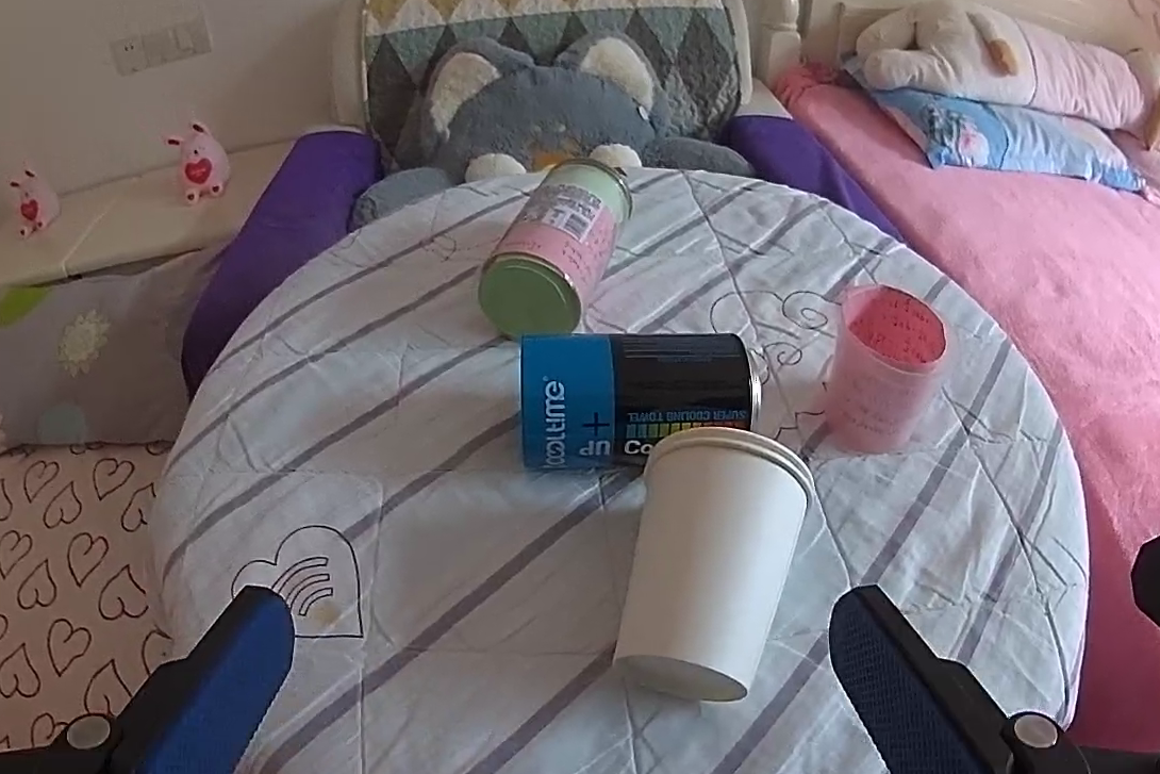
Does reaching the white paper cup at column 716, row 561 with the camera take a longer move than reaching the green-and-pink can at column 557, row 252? no
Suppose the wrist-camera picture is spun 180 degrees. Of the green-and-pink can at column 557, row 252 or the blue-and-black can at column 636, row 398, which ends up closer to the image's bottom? the green-and-pink can
